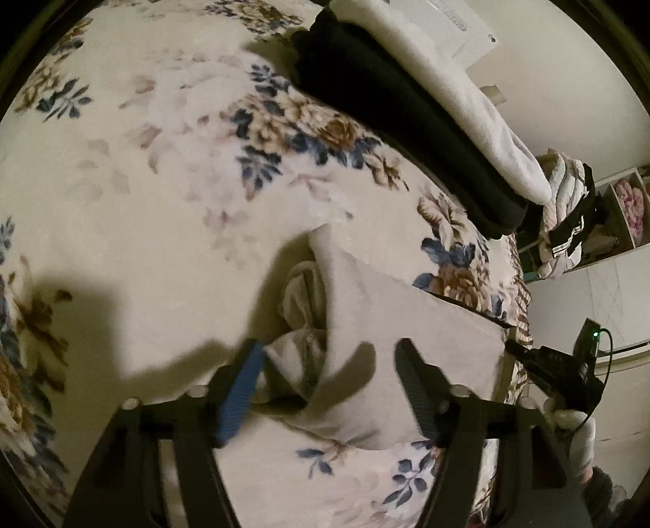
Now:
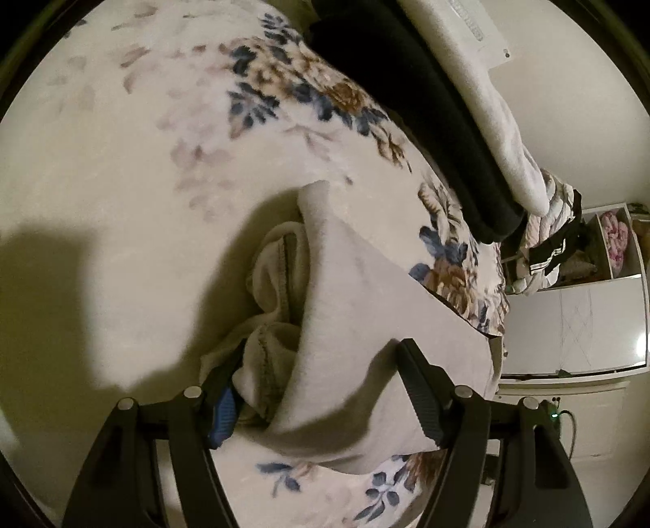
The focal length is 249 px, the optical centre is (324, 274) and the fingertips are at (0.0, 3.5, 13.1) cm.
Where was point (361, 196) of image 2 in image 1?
[362, 226]
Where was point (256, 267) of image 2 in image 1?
[285, 298]
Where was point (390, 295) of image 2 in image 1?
[391, 305]
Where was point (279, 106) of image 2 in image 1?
[281, 161]
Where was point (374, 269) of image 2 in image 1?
[375, 287]
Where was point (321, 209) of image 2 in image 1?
[327, 250]
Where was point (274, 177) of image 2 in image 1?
[287, 226]
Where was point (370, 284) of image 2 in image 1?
[372, 299]
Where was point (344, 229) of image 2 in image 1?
[348, 260]
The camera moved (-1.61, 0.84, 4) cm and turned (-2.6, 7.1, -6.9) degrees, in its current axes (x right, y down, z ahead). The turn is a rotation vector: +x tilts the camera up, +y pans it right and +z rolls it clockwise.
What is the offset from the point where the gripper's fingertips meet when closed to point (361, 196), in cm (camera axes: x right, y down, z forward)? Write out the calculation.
Match in image 1: (362, 226)
Lens distortion: small
With the camera's turn undone = (362, 226) rotated by (2.6, -7.1, 6.9) degrees = (337, 218)
Parallax in x = 337 - 361 = -24 px
Pixels from centre = 337 - 324 = 13 px
Depth = (focal length * move right - pixels from centre * move ahead) / parallax = (249 * (-1.61) - 13 * 4) / (-24) = (-400.89 - 52) / (-24) = -452.89 / (-24) = 18.9 cm
Right of the camera ~ 2.9 cm
Down from the camera ~ -6.2 cm
Offset = (right, down, depth) - fingertips = (2.9, -6.2, 18.9) - (0.0, 3.5, 13.1) = (2.9, -9.7, 5.8) cm
Between the fingers? no
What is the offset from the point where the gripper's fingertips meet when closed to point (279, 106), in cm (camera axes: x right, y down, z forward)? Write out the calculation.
Match in image 1: (281, 161)
Lens distortion: too large to triangulate
Estimated depth ~ 14.3 cm
Right of the camera ~ -3.2 cm
Down from the camera ~ -11.8 cm
Offset = (right, down, depth) - fingertips = (-3.2, -11.8, 14.3) - (0.0, 3.5, 13.1) = (-3.2, -15.3, 1.2) cm
Between the fingers? no
